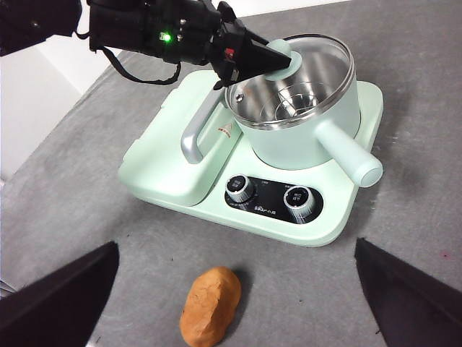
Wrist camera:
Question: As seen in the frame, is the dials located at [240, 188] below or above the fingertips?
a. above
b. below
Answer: a.

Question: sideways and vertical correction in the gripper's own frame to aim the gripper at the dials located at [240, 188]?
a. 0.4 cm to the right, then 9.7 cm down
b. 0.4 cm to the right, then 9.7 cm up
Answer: a.

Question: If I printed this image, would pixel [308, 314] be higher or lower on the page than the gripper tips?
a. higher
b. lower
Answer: b.

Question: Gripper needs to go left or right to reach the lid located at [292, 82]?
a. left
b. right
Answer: b.

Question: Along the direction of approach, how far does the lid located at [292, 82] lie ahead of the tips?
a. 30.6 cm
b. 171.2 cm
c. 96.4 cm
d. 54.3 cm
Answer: a.

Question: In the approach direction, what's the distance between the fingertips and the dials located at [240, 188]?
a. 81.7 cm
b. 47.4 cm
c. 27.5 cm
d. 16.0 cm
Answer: c.

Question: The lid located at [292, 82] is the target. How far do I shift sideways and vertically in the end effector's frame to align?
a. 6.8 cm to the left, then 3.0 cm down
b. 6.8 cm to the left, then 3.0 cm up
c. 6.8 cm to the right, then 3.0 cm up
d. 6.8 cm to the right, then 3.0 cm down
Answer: c.

